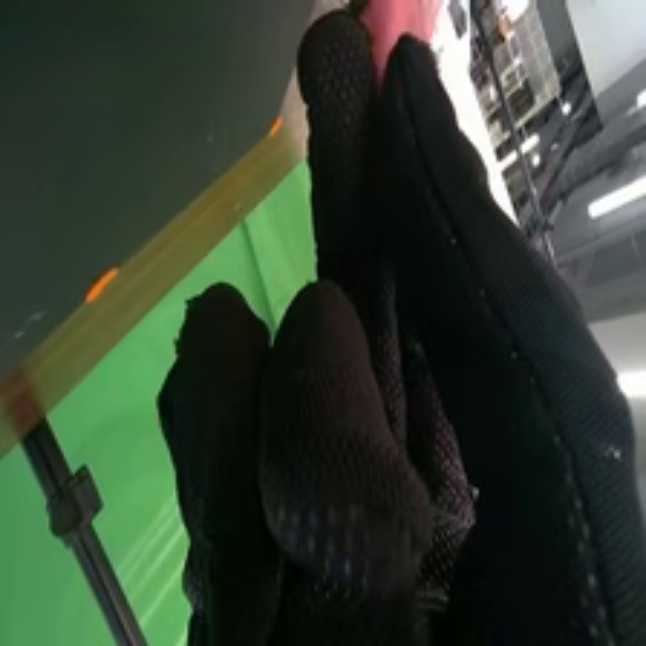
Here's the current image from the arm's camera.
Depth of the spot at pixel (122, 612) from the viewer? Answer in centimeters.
Around 32.5 centimeters.
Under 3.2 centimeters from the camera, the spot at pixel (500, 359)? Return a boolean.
False
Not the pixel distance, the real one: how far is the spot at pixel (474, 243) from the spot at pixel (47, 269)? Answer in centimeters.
roughly 20.2 centimeters
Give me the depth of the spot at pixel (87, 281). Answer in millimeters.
About 205 millimeters.
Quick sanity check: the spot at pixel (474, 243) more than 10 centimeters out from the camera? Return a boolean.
False
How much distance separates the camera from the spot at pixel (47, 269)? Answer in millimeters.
The depth is 167 millimeters.
